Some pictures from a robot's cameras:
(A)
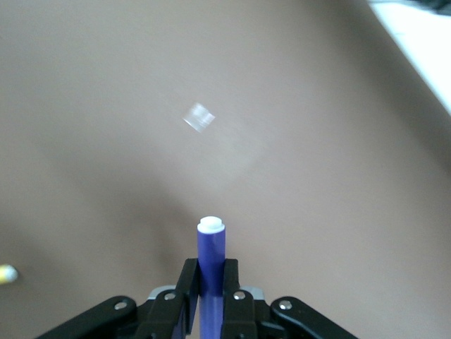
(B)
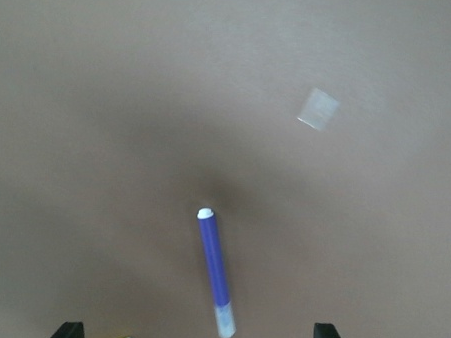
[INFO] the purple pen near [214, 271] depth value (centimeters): 36.1
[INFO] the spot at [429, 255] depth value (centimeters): 35.3
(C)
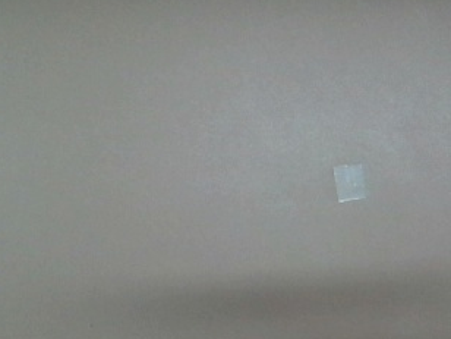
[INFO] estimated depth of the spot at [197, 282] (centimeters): 48.5
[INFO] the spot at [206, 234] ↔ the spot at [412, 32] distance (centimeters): 24.1
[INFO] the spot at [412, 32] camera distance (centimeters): 46.5
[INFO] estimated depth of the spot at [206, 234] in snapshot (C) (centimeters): 48.6
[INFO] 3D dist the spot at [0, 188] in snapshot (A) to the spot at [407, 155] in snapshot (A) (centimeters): 53.0
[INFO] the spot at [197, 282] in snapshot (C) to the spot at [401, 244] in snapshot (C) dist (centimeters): 17.6
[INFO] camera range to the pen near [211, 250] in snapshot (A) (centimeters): 14.9
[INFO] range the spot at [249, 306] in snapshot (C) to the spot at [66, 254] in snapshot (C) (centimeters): 16.2
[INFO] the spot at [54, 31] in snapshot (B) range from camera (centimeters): 33.3
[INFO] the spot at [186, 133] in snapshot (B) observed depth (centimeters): 34.5
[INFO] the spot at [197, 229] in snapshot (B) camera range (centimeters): 36.3
